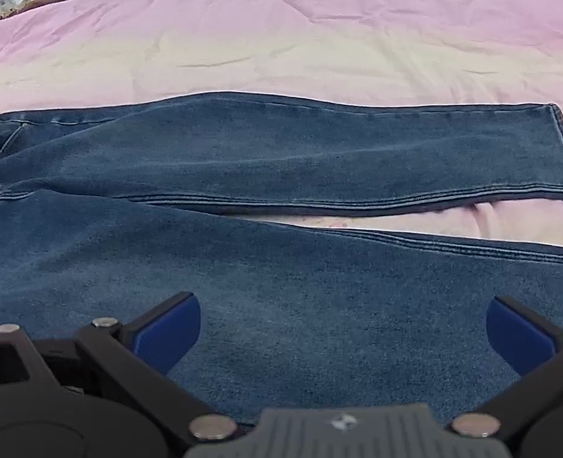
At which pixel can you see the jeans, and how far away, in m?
(255, 267), 0.399 m

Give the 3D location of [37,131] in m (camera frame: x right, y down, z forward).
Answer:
(-0.379, -0.140, 0.603)

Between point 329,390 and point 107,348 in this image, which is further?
point 329,390

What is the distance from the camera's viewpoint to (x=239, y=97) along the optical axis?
1.942ft

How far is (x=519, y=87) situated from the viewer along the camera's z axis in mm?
581

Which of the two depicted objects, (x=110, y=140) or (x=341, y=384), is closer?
(x=341, y=384)

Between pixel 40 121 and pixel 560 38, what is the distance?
3.072ft

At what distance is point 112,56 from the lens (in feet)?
2.506

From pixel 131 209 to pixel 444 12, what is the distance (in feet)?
2.252

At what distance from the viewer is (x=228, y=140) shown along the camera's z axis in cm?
53.9

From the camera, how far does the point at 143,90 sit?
2.164 feet

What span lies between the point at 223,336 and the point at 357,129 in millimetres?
313

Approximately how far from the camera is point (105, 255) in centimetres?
42.3

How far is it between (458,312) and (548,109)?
0.344 metres

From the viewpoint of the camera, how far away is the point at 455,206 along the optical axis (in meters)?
0.438

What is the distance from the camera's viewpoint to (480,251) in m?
0.388

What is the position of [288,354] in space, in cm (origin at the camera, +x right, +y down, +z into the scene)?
(0.4, 9.6, 33.3)

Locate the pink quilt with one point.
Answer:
[382, 40]

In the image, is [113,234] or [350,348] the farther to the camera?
[113,234]
